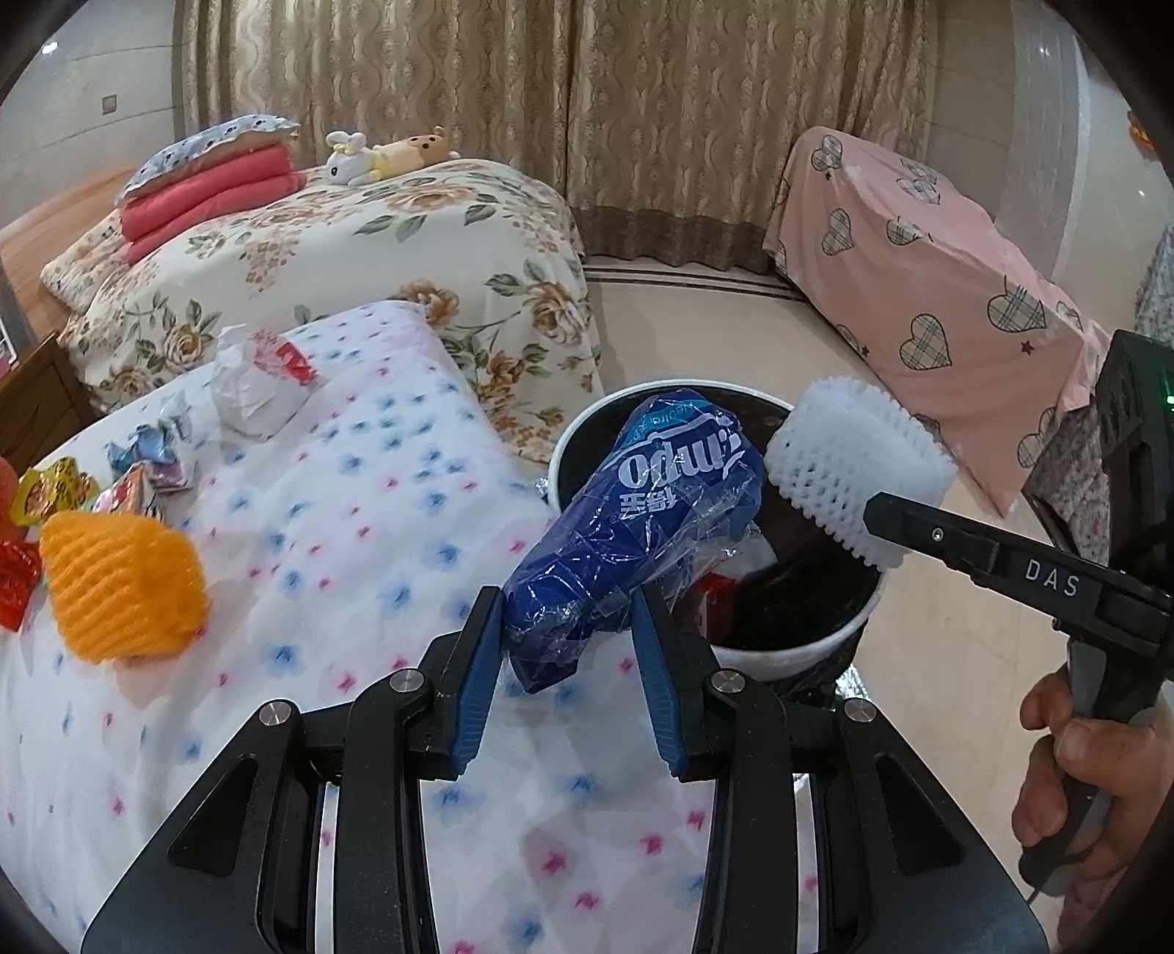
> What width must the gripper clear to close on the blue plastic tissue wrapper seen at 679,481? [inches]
around 1.6 in
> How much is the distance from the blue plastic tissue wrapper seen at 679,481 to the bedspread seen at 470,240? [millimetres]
around 784 mm
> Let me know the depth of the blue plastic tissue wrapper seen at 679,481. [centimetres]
around 12.2 cm
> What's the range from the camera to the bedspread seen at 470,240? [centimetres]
around 73.5 cm
